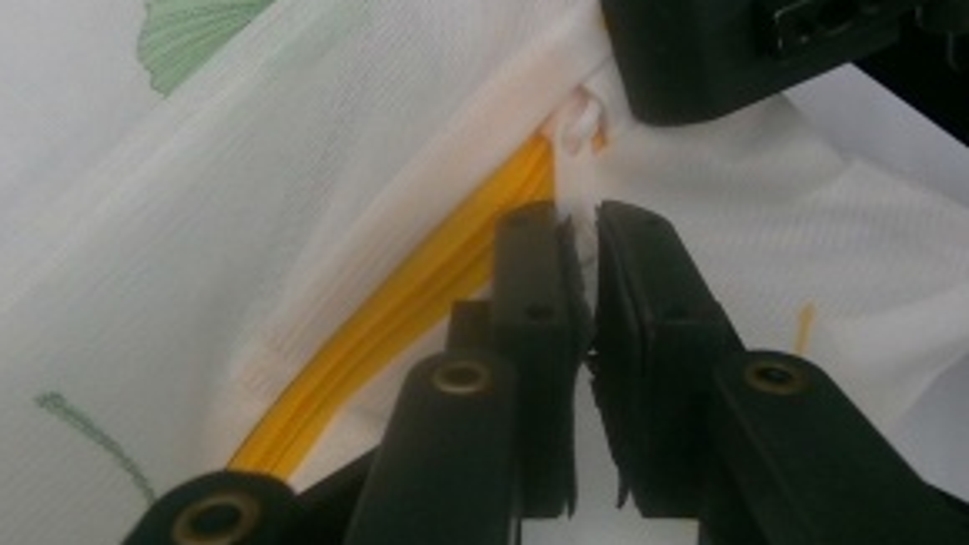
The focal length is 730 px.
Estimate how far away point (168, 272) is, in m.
0.13
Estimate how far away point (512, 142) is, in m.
0.14
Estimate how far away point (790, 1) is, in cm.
13.2
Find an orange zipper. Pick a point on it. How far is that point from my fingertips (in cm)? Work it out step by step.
Where the fingertips would meet: pixel (573, 258), depth ≈ 11.2 cm
Orange zipper: pixel (385, 332), depth ≈ 12.7 cm
Forward = object depth - fingertip depth = 12.7 - 11.2 = 1.5 cm
Right of the fingertips ≈ -3.1 cm
Down from the fingertips ≈ 1.4 cm
Straight-line distance = √(forward² + right² + down²) = √(1.5² + (-3.1)² + 1.4²) = 3.7 cm
